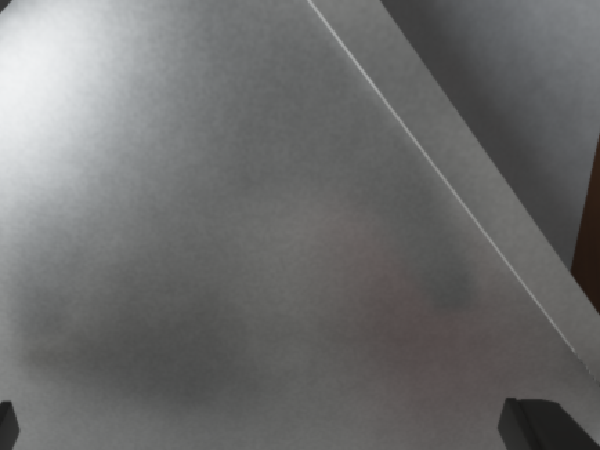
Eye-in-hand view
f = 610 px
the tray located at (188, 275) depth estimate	4.1 inches
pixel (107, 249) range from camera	3.9 inches
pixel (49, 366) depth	4.3 inches
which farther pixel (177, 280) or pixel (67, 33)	pixel (177, 280)
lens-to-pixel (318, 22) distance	3.4 inches
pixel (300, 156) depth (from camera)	3.8 inches
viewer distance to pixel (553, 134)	4.1 inches
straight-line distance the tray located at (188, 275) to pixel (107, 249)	0.6 inches
